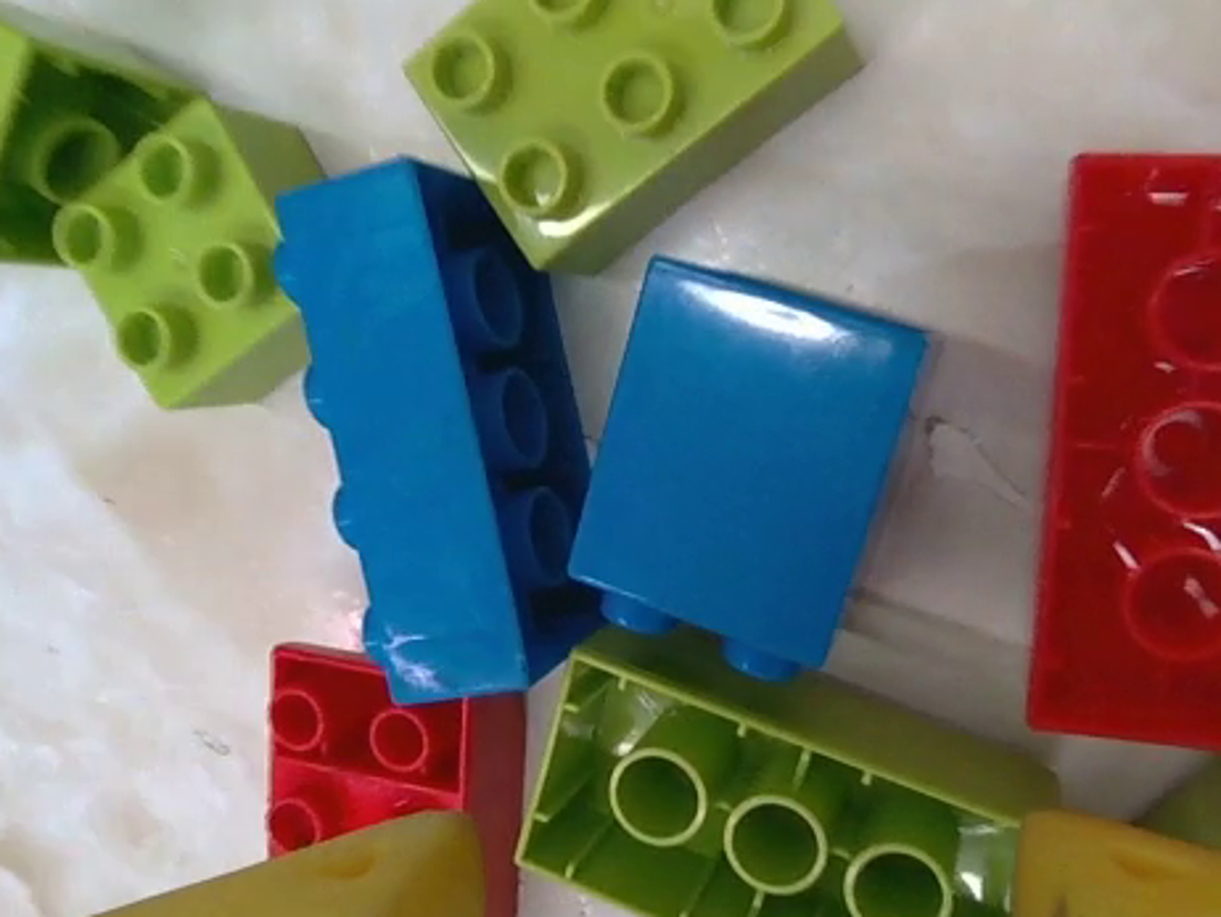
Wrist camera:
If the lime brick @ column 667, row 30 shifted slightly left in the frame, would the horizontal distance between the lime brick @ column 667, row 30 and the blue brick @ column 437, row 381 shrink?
yes

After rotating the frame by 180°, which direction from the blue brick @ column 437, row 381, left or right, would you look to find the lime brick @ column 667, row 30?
left

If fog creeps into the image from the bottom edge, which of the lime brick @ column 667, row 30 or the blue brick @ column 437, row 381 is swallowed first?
the blue brick

